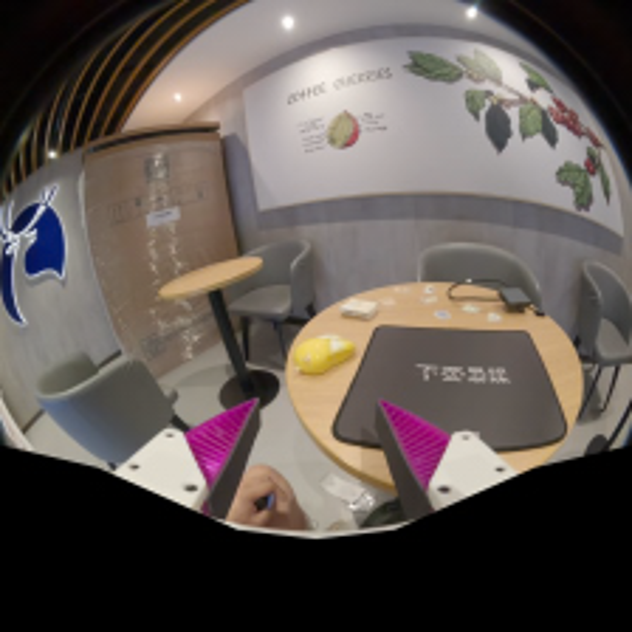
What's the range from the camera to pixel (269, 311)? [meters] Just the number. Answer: 1.57
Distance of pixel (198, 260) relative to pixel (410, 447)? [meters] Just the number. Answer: 2.08
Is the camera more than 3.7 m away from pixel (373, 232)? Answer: no
